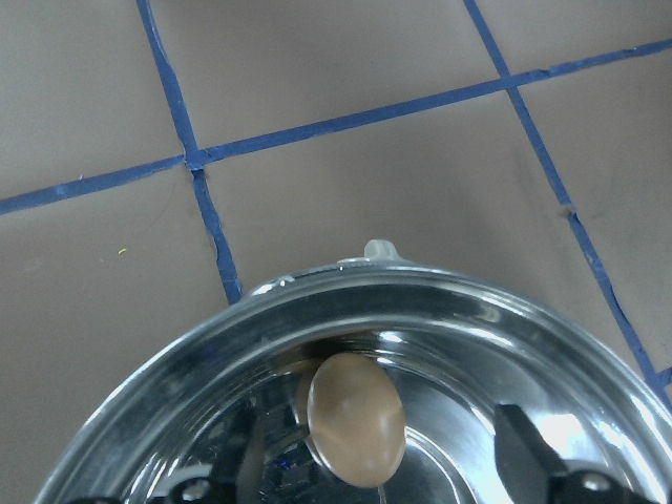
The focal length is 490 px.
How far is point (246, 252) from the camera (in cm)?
29.7
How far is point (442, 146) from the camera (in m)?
0.344
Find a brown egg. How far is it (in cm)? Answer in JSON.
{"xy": [355, 412], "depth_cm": 21.6}
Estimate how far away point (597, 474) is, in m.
0.112
